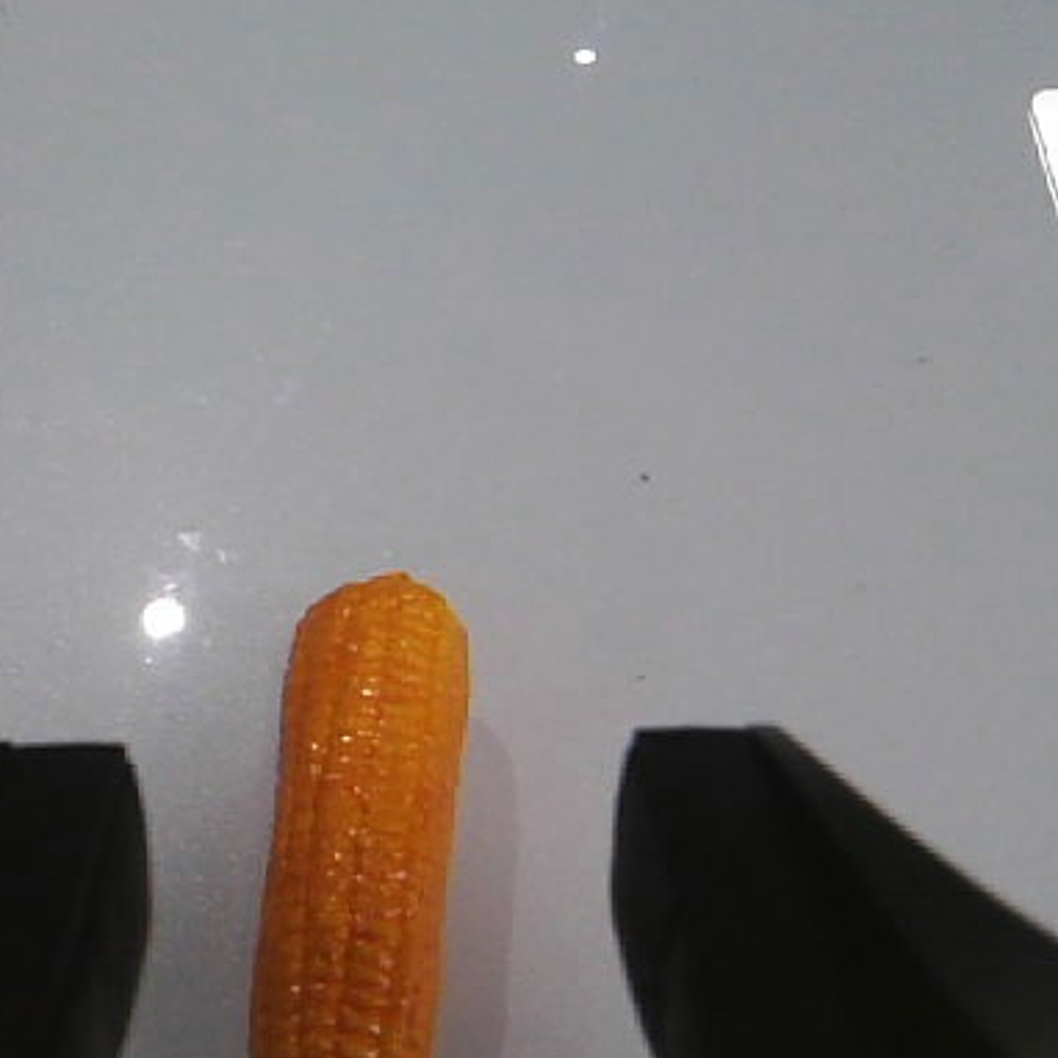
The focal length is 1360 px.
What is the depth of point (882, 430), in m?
0.397
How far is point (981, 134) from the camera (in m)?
0.469
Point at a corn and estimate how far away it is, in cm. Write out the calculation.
Position in the image: (347, 976)
Opposite edges: (269, 861), (445, 879)
Apparent size = sqrt((445 - 269)^2 + (879 - 861)^2) = 177 px
Actual size: about 3.8 cm
Distance from the camera = focal length * actual size / apparent size = 1360 * 3.8 / 177 = 29.2 cm
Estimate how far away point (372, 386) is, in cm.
42.3
